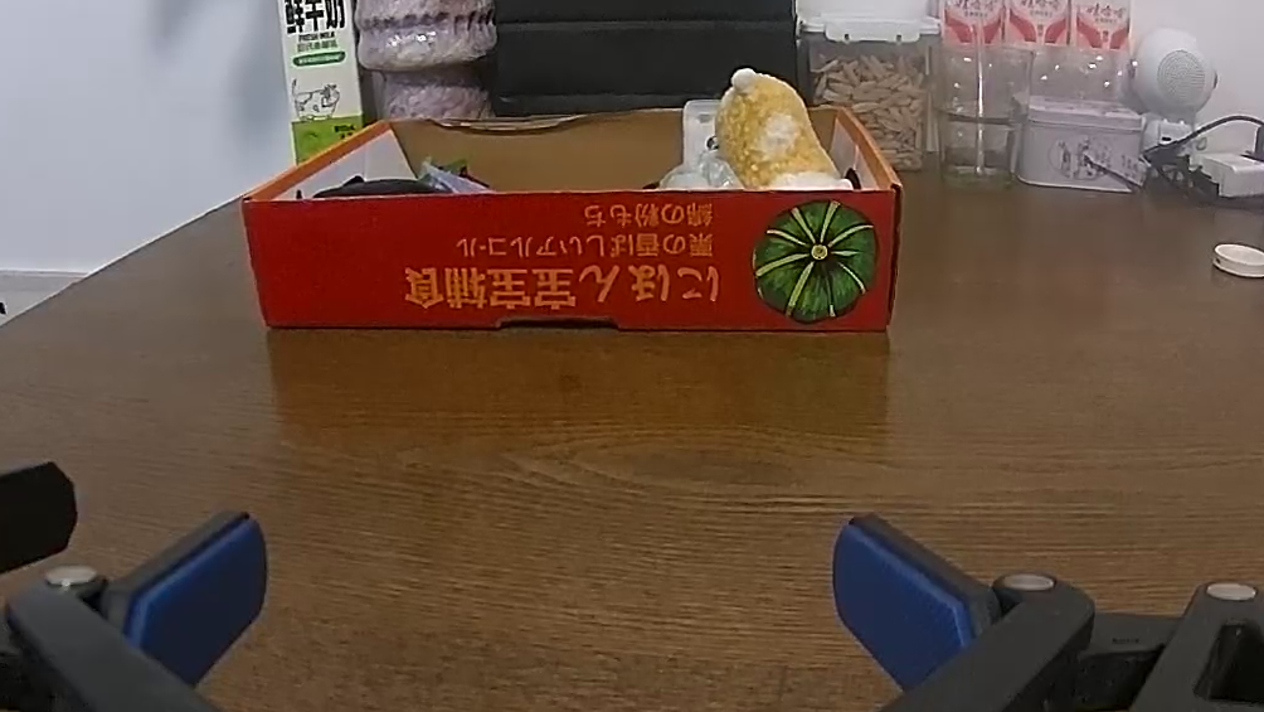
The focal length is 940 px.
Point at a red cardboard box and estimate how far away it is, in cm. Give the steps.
Position in the image: (575, 242)
Edge pixels: (243, 215), (898, 220)
Apparent span = √((898 - 243)² + (220 - 215)²) = 655 px
True span ≈ 32.8 cm
Depth = focal length × true span / apparent span = 940 × 32.8 / 655 = 47.1 cm
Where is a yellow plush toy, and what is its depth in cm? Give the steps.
Position in the image: (764, 135)
Edge pixels: (727, 162), (808, 118)
Apparent span = √((808 - 727)² + (162 - 118)²) = 92 px
True span ≈ 5.3 cm
Depth = focal length × true span / apparent span = 940 × 5.3 / 92 = 54.2 cm
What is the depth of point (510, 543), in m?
0.305
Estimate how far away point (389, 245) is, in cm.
46.3
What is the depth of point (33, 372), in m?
0.466
